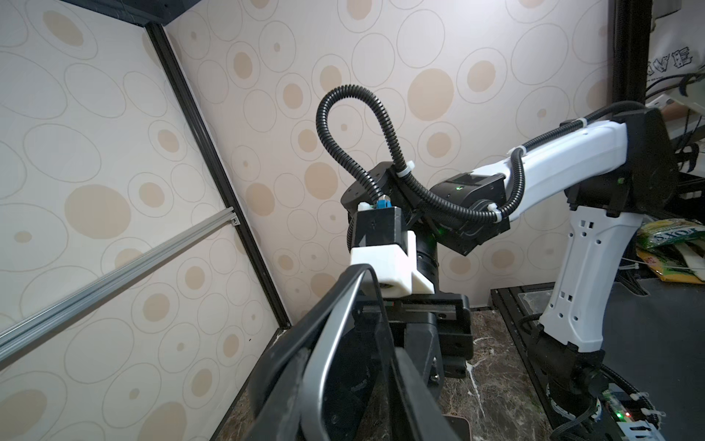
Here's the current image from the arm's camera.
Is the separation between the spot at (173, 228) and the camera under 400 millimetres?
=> no
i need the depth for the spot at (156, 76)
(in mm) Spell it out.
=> six hundred seventy-five millimetres
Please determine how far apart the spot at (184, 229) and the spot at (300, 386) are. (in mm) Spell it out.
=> seven hundred thirty-seven millimetres
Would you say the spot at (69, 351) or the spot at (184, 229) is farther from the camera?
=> the spot at (184, 229)
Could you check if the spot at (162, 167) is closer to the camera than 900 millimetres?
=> yes
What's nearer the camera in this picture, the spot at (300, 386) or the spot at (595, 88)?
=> the spot at (300, 386)
